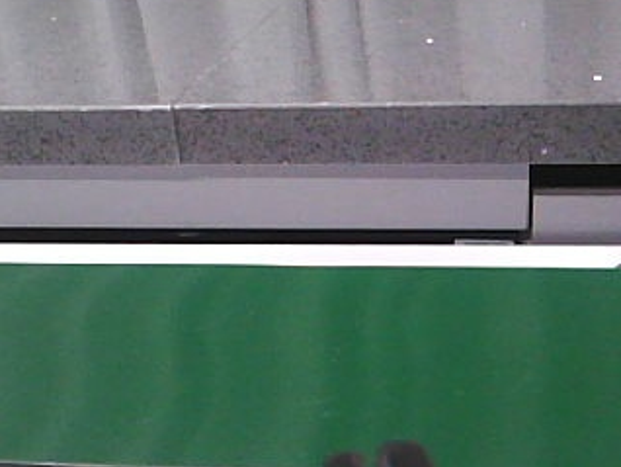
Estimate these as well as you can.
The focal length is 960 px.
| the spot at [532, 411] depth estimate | 32.5 centimeters. |
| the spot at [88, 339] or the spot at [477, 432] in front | The spot at [477, 432]. |
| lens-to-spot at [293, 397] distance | 34.5 centimeters. |
